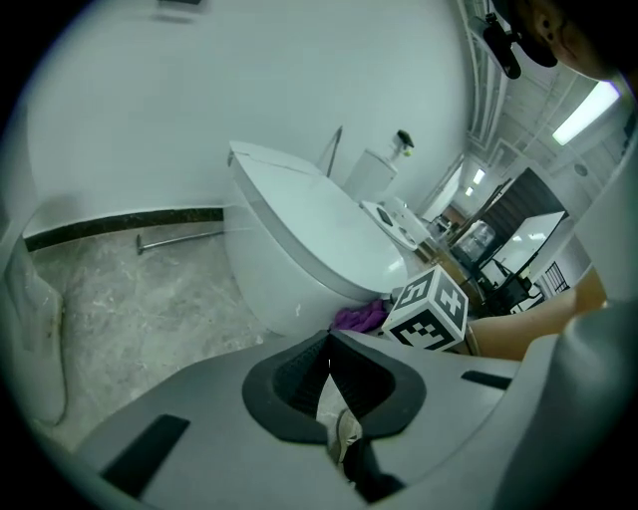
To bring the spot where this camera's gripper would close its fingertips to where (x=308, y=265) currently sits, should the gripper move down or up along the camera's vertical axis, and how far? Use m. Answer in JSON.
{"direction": "up", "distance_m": 0.037}

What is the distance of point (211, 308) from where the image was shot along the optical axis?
49.8 cm

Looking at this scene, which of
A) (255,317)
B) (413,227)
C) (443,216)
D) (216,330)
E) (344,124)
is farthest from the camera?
(443,216)

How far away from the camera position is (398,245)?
817 mm

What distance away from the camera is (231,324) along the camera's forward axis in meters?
0.499

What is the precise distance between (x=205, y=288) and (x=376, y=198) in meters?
1.217

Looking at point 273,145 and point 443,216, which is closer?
point 273,145

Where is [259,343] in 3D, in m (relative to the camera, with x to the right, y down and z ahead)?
(-0.248, 0.334, 0.505)

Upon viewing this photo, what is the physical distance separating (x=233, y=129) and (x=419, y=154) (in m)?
2.107

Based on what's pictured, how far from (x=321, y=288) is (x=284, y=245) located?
0.101 meters

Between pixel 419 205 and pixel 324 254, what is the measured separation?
397.3cm

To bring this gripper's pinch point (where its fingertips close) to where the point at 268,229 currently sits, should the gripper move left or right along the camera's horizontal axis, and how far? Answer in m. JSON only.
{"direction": "left", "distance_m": 0.117}

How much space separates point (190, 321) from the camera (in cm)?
42.0

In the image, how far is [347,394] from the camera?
0.265ft

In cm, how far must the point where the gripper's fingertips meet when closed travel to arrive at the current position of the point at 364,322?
14.5

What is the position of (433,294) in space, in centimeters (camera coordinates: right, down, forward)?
(10.7, 3.8, 12.9)

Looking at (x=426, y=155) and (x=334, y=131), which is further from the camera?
(x=426, y=155)

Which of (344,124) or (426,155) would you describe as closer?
(344,124)

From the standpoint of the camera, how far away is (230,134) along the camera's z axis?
0.533 meters

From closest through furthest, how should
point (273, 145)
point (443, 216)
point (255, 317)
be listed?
point (255, 317)
point (273, 145)
point (443, 216)

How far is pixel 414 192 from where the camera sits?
245.6 cm

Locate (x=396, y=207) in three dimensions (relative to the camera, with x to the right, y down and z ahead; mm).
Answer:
(859, -581, 1673)

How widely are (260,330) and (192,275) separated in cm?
38.5

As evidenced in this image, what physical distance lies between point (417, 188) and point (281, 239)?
9.882 feet

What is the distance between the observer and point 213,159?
57.1 cm

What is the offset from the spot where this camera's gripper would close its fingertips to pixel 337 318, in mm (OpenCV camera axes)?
(15, 60, 153)

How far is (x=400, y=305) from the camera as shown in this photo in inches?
6.54
